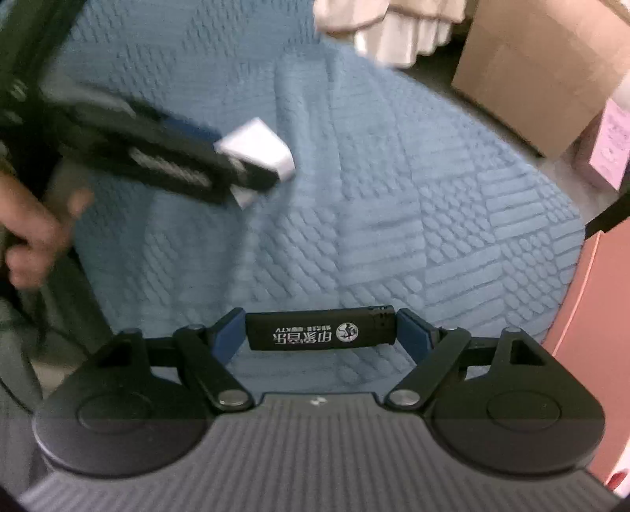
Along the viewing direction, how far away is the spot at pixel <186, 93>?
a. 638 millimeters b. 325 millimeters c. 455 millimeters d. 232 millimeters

d

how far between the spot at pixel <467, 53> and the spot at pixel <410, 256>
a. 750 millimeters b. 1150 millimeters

a

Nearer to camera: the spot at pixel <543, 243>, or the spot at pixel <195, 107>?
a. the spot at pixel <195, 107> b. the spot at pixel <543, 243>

b

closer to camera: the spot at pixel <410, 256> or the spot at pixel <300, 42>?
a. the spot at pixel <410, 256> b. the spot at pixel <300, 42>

a

